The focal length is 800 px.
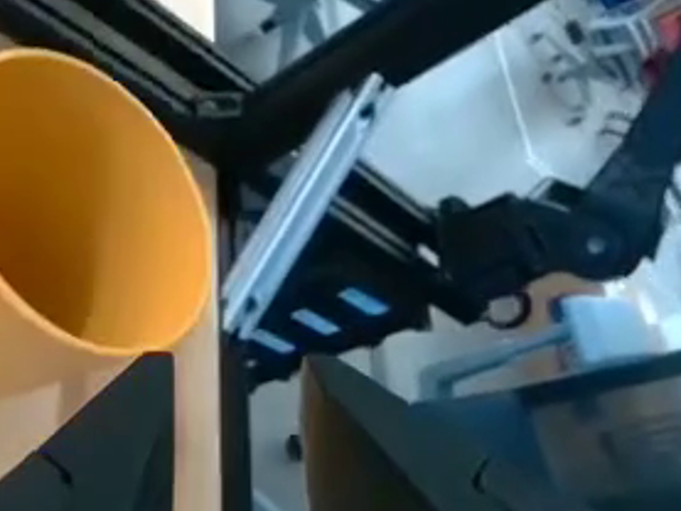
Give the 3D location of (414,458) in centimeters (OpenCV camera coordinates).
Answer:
(0.6, 1.9, 7.7)

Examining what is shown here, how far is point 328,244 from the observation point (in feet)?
1.82

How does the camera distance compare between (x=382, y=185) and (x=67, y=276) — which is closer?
(x=67, y=276)

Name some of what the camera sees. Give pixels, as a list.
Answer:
- amber-brown cup (11, 249)

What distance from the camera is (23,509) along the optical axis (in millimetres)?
59

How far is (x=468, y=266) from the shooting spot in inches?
24.55

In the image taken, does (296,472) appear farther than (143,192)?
Yes

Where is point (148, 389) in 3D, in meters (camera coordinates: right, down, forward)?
(-0.022, 0.015, 0.089)

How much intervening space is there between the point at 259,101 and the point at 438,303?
0.25 m

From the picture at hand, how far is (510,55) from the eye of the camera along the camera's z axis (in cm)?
420.3

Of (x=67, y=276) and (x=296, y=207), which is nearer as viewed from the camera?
(x=67, y=276)

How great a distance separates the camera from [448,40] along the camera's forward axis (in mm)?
422

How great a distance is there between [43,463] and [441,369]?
1.42 m

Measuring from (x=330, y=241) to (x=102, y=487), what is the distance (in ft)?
1.61

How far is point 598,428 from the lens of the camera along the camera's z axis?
141.6 centimetres

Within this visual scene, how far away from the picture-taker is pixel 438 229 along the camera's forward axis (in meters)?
0.64

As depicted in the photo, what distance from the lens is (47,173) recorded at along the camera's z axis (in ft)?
0.79

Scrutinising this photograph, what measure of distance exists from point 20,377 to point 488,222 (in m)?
0.47
